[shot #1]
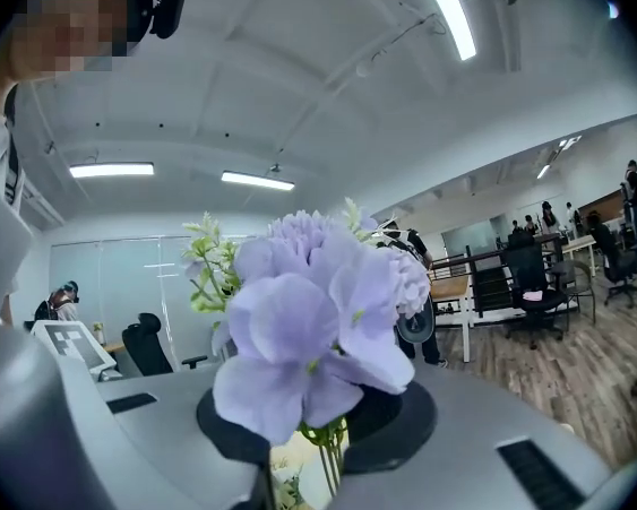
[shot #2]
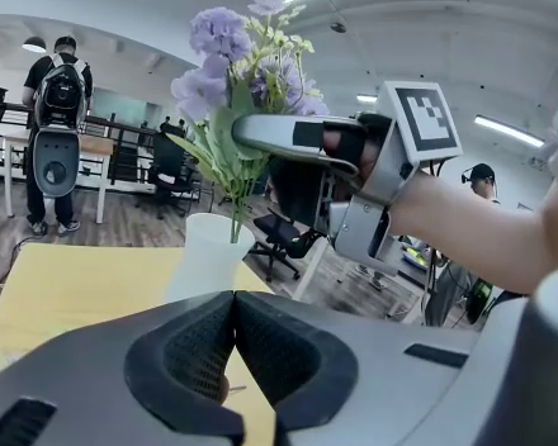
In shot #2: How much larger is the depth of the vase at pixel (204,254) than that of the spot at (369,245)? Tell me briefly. by 0.04 m
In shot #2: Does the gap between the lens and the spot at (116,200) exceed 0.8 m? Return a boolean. true
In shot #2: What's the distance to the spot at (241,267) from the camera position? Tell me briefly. Close to 0.64 m.
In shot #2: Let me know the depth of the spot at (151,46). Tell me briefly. Depth: 1.66 m.
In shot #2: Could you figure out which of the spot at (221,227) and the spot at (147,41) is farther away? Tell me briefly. Looks like the spot at (147,41).
